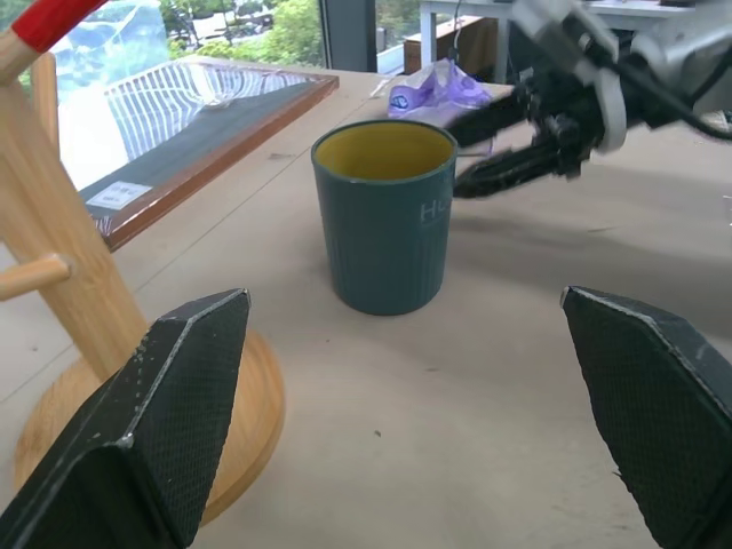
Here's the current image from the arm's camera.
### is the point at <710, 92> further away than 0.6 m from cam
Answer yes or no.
No

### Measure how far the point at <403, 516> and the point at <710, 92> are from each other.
0.269 m

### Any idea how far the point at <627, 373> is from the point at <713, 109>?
0.253 m

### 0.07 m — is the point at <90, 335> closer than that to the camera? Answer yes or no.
No

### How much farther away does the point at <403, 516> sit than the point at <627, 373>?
0.103 m

